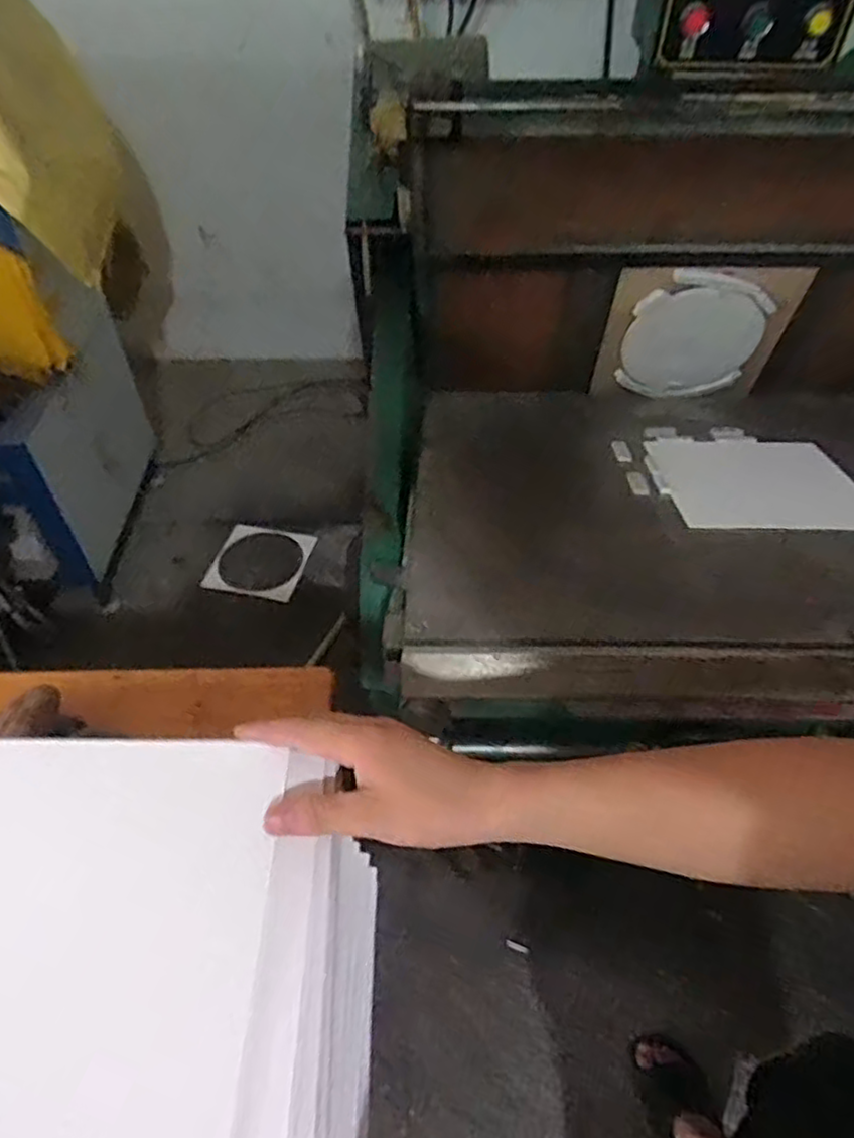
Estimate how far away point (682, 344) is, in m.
1.271
